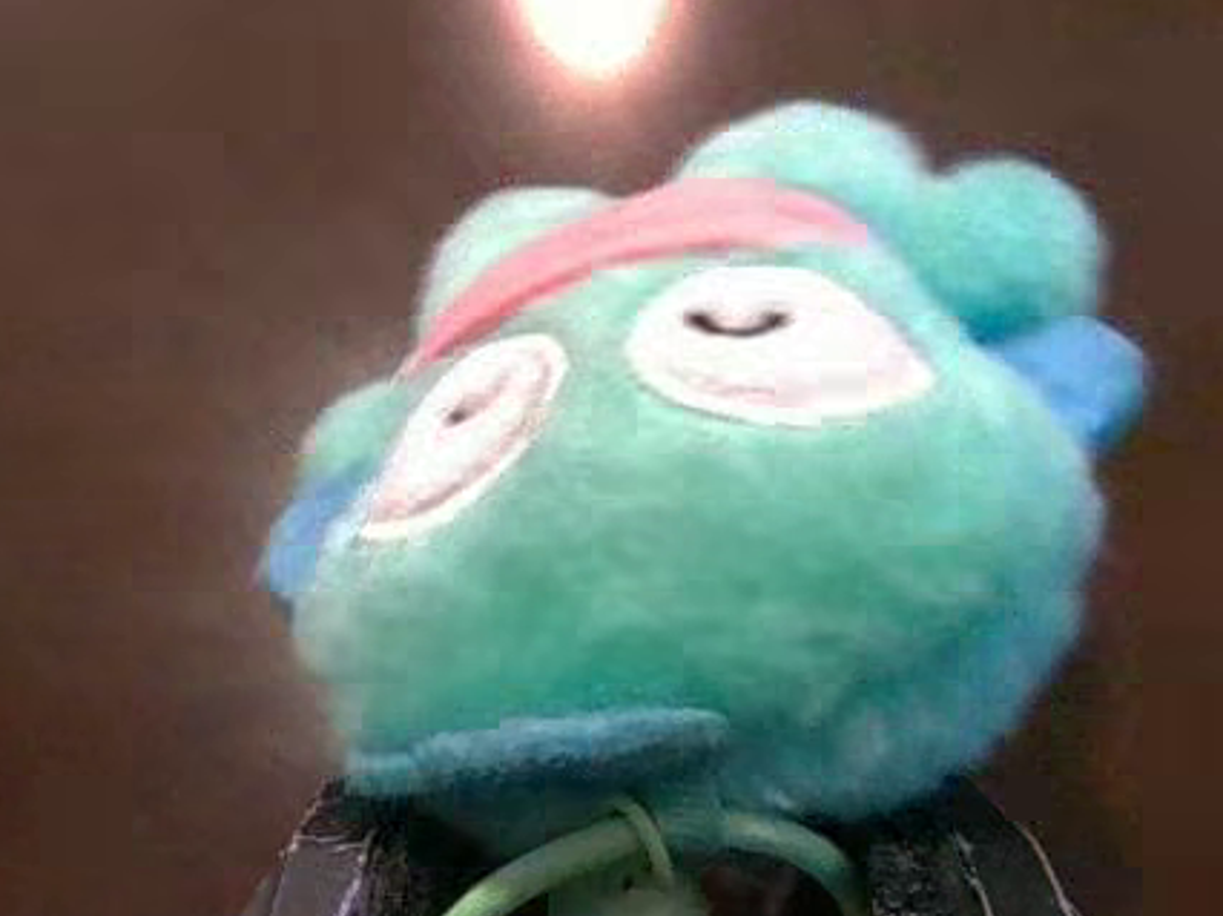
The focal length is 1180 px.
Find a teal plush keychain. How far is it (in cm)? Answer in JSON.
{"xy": [693, 552], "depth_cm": 7.8}
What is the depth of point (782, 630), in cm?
7.8
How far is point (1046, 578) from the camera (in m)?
0.08
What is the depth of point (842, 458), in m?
0.08
